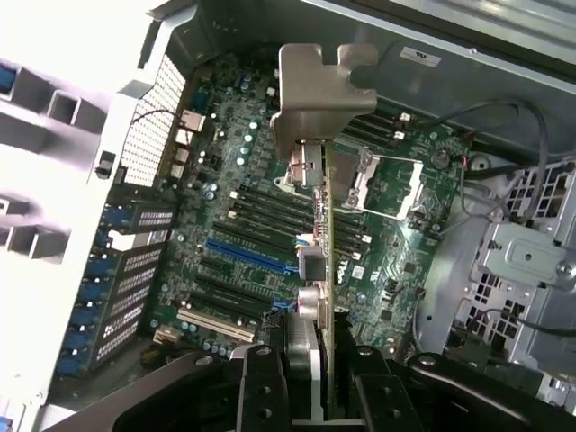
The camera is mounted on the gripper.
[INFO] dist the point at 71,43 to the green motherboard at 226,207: 26.4 centimeters.
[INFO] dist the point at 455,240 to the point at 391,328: 12.3 centimeters.
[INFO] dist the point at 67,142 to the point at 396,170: 37.2 centimeters.
